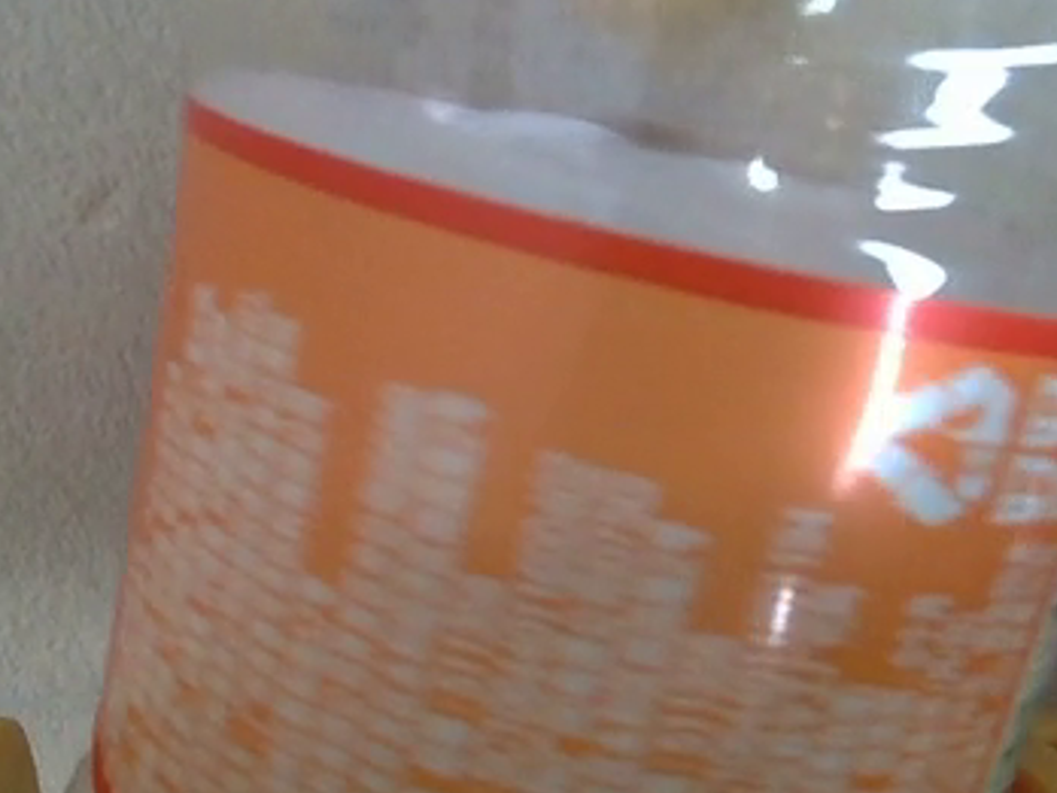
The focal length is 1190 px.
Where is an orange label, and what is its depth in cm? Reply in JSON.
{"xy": [593, 587], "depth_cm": 5.8}
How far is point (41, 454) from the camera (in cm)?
10.8
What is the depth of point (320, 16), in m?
0.099
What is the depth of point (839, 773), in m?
0.061
